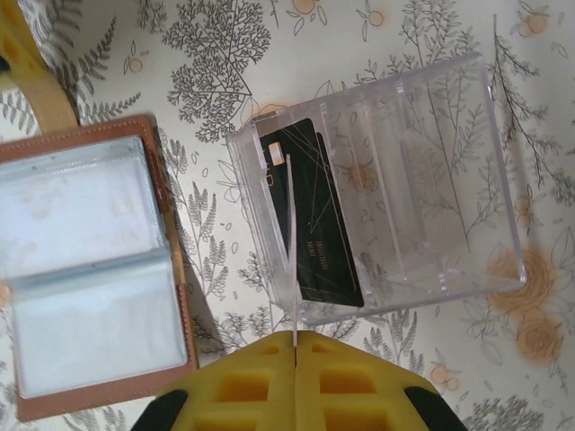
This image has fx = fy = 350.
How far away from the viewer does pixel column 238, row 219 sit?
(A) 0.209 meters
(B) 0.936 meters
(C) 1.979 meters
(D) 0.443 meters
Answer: (A)
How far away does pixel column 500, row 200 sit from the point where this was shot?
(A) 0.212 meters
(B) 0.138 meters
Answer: (A)
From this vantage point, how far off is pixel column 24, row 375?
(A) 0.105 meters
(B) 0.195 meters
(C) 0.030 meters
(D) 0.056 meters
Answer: (B)
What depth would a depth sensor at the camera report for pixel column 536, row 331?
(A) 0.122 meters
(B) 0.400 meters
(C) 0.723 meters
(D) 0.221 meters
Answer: (D)
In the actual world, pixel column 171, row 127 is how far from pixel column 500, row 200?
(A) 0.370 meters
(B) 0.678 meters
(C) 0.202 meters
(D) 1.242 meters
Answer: (C)
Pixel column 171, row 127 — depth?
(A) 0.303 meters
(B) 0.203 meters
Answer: (B)
